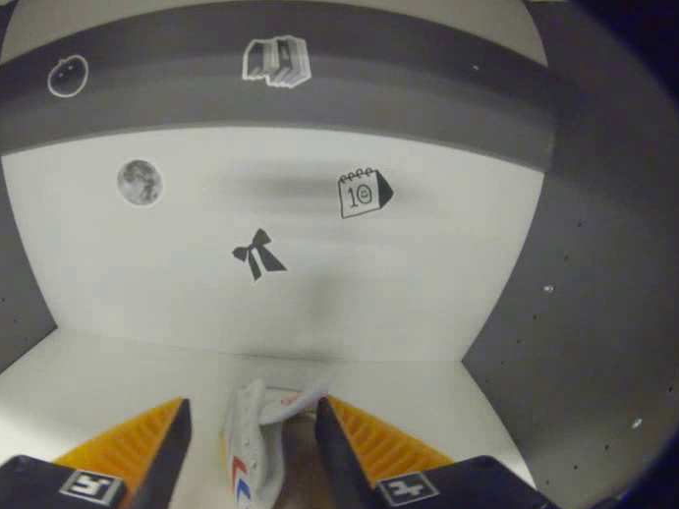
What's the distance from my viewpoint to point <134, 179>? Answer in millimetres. 202 mm
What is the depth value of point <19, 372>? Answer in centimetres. 16.8 cm
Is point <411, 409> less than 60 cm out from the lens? Yes
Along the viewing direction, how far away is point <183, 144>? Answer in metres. 0.197 m
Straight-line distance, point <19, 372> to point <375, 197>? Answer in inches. 15.4 in
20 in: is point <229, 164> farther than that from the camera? No
